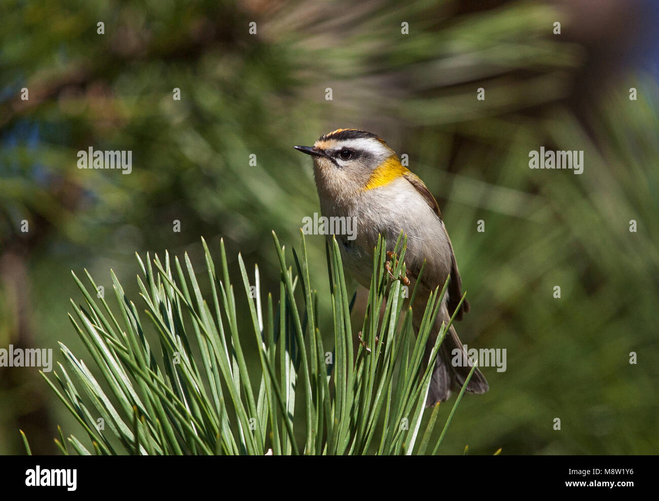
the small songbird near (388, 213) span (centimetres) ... 8
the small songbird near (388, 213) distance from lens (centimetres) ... 24
